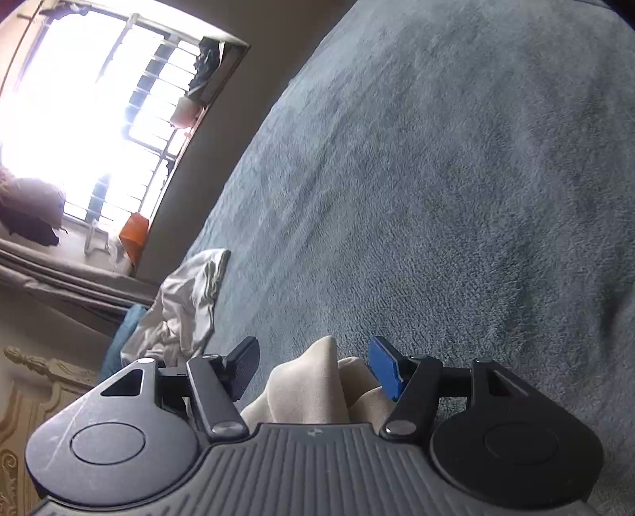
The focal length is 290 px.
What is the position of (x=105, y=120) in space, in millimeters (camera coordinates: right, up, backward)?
(-1463, 1064, -1475)

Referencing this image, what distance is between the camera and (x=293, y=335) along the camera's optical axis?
0.934 ft

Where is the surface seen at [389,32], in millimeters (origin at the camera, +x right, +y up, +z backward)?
(109, 354, -320)

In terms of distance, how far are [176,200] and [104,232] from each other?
1.093 m

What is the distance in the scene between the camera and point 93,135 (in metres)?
1.500

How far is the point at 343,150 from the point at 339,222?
0.099m

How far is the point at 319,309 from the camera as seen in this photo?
0.865ft

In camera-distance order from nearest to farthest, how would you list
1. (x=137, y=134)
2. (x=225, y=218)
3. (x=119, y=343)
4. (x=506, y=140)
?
(x=506, y=140) < (x=225, y=218) < (x=119, y=343) < (x=137, y=134)

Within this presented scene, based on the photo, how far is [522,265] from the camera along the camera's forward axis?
0.434 feet

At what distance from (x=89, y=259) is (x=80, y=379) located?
1000 millimetres

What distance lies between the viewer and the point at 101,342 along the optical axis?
1.342 meters

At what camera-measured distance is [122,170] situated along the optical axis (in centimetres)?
174.3

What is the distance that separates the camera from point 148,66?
1376 millimetres

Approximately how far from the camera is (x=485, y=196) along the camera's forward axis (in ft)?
0.532

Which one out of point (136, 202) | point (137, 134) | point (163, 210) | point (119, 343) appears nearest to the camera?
point (119, 343)

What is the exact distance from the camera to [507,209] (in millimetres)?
147

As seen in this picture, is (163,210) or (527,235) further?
(163,210)

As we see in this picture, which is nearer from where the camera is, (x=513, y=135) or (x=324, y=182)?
(x=513, y=135)

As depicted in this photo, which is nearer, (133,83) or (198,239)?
(198,239)

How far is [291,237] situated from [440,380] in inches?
11.04

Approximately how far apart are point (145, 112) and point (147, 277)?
113.7 cm

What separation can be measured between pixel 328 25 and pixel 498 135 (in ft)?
4.403

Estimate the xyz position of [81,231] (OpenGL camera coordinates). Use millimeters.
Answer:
(-1827, 321, -1768)
